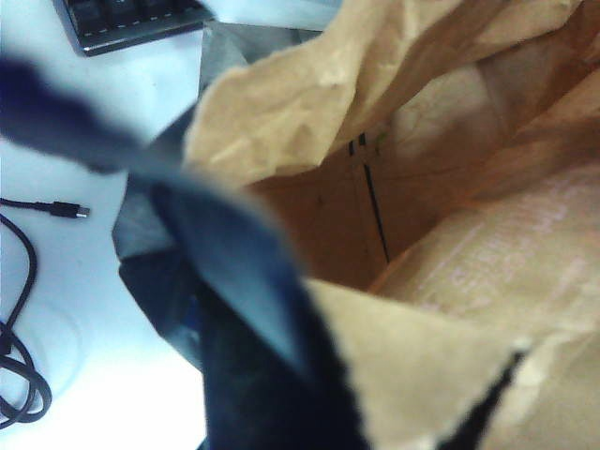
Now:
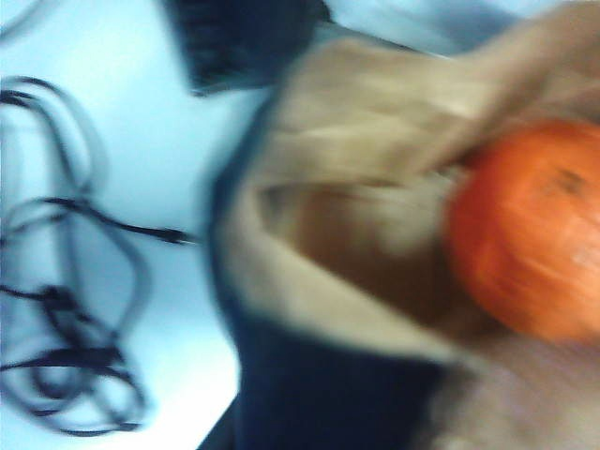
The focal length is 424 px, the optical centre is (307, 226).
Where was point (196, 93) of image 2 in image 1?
[79, 50]
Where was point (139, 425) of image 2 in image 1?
[45, 413]
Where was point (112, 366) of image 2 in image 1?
[7, 355]
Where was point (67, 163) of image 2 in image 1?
out of view
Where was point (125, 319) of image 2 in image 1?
[18, 304]
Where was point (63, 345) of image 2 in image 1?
out of view
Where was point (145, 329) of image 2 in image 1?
[43, 313]
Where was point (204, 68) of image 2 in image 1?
[86, 22]
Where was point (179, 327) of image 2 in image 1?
[82, 307]
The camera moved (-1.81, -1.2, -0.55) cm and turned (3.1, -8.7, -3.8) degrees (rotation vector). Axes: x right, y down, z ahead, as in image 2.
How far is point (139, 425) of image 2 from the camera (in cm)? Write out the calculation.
In image 1: (45, 413)
Lens distortion: small
Corrected for the turn = (45, 413) rotated by (-3.1, 8.7, 3.8) degrees = (111, 410)
Disparity in x = 111 - 139 = -28 px
Pixels from centre = 111 - 307 = -196 px
Depth = (focal length * move right - pixels from centre * move ahead) / disparity = (424 * (-1.81) - (-196) * (-0.55)) / (-28) = (-767.44 - 107.8) / (-28) = -875.24 / (-28) = 31.3 cm
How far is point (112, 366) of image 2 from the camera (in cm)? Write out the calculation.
In image 1: (7, 355)
Lens distortion: small
Corrected for the turn = (7, 355) rotated by (-3.1, 8.7, 3.8) degrees = (83, 351)
Disparity in x = 83 - 112 = -29 px
Pixels from centre = 83 - 307 = -224 px
Depth = (focal length * move right - pixels from centre * move ahead) / disparity = (424 * (-1.81) - (-224) * (-0.55)) / (-29) = (-767.44 - 123.2) / (-29) = -890.64 / (-29) = 30.7 cm
